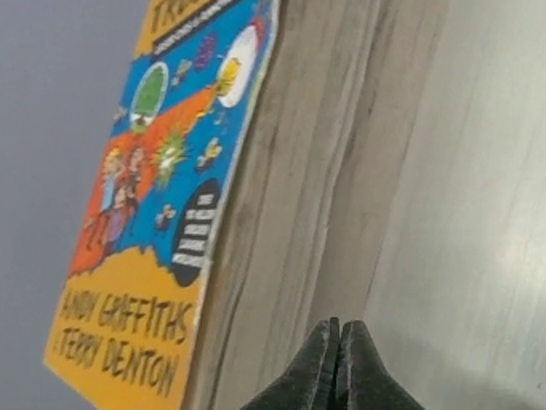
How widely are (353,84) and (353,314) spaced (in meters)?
0.070

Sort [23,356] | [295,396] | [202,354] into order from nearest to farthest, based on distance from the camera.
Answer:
[295,396]
[202,354]
[23,356]

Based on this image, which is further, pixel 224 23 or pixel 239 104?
pixel 224 23

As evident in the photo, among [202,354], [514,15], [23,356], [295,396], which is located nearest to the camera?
[295,396]

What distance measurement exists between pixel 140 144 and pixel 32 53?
440mm

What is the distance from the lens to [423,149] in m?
0.199

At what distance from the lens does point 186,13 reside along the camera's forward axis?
24.4 centimetres

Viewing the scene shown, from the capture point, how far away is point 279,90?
17.2cm

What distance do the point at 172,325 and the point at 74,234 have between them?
0.550m

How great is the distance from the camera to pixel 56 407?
29.38 inches

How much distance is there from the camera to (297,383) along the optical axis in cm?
10.1

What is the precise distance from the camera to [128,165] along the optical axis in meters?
0.248

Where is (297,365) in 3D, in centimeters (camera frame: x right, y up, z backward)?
(0.4, -2.9, -11.1)

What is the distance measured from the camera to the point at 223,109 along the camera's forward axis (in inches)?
7.61

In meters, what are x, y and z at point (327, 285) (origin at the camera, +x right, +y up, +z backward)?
(0.017, -0.025, -0.189)

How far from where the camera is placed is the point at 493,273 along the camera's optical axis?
0.165m

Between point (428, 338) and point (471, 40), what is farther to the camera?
point (471, 40)

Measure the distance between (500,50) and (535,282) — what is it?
0.074 meters

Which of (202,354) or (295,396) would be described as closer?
(295,396)

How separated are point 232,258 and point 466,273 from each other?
65 millimetres

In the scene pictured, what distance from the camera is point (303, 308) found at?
0.597 feet

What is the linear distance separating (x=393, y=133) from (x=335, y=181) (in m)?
0.029

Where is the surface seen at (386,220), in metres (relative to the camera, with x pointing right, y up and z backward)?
(0.037, -0.005, -0.201)
